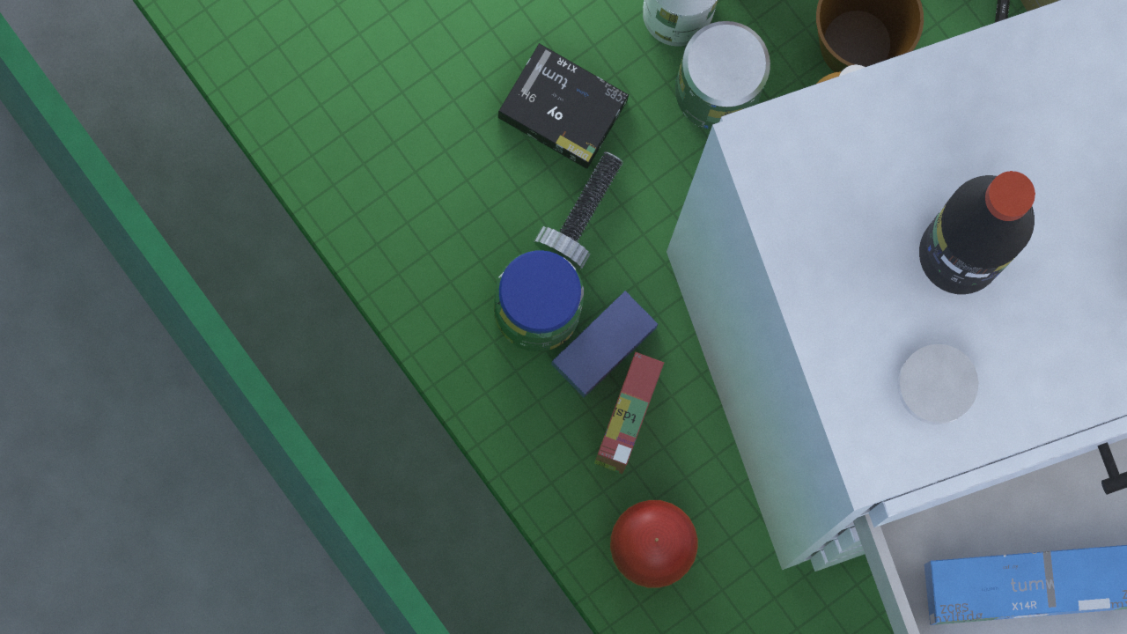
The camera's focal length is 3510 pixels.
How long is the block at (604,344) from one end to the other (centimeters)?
About 9 cm, I think.
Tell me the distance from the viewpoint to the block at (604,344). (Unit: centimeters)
It's roughly 301 cm from the lens.
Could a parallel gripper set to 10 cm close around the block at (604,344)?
yes
